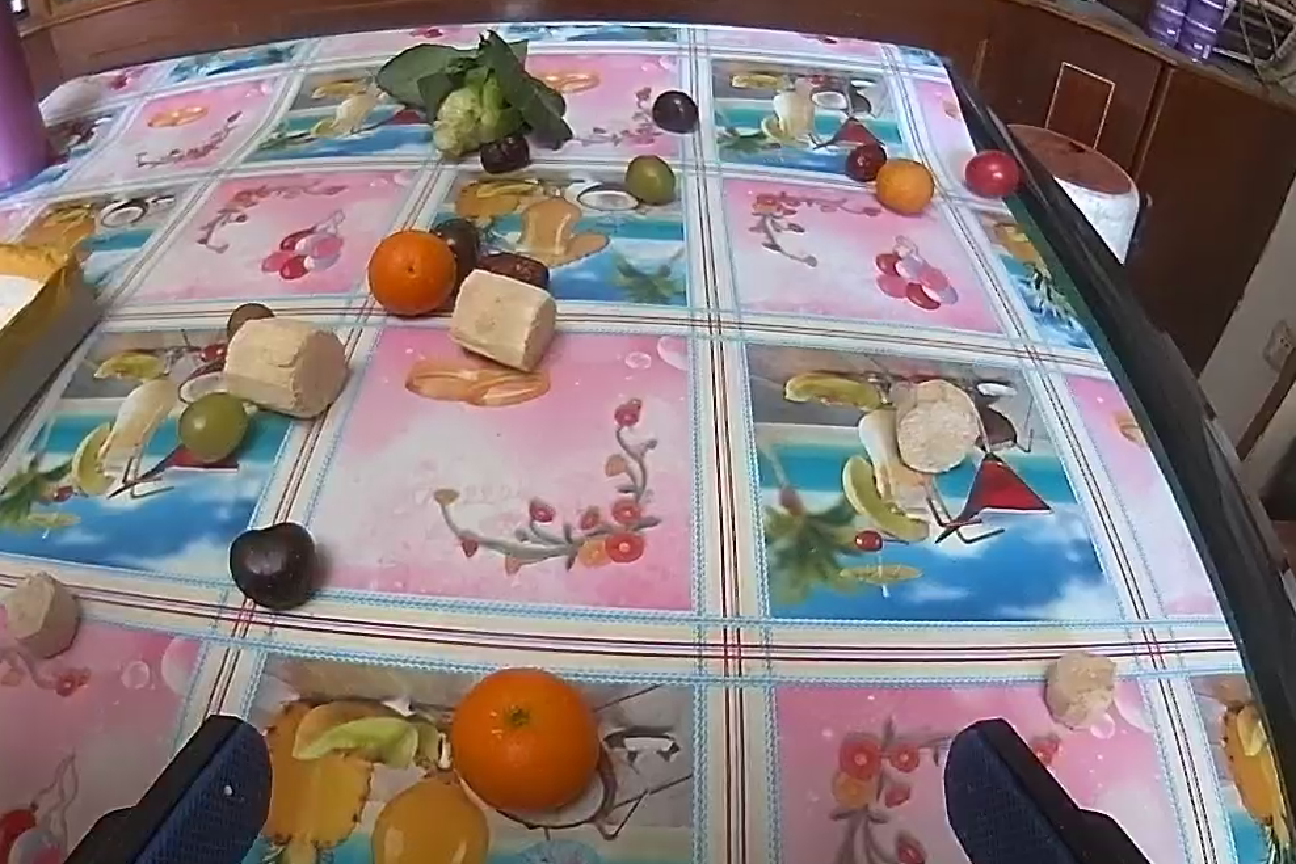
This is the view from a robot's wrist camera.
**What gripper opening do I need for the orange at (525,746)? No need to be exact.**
Around 35 mm.

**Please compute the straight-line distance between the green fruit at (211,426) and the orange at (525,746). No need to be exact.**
Around 163 mm.

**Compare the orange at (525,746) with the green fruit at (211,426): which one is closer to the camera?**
The orange.

